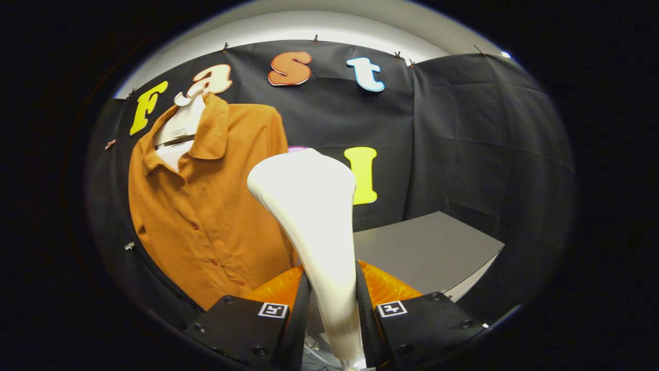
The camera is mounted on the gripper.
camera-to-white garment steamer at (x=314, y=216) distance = 112 millimetres
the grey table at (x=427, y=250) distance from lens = 374 millimetres
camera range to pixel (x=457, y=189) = 804 millimetres
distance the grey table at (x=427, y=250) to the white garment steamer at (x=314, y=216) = 404 millimetres
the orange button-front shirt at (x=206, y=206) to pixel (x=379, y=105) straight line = 920 millimetres
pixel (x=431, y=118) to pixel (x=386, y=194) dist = 629 millimetres
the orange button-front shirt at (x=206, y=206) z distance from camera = 245 millimetres
